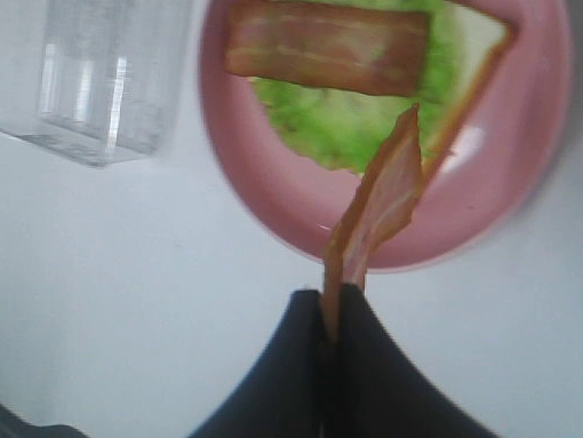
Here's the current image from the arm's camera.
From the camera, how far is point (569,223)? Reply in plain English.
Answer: 273 millimetres from the camera.
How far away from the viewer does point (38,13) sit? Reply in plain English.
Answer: Depth: 446 millimetres.
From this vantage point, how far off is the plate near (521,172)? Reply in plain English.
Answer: The depth is 261 millimetres.
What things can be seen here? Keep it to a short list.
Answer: pink plate, bread, lettuce, bacon-like strips, clear container, dark gripper
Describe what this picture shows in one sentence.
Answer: A dark gripper holds a strip of what looks like bacon over a pink plate with bread, lettuce and another strip on it, with a clear container nearby on a pale surface.
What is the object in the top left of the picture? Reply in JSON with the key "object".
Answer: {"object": "clear container"}
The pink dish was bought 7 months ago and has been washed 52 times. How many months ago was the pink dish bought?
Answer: The pink dish was bought 7 months ago.
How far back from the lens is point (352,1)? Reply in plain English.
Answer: Estimated at 284 millimetres.
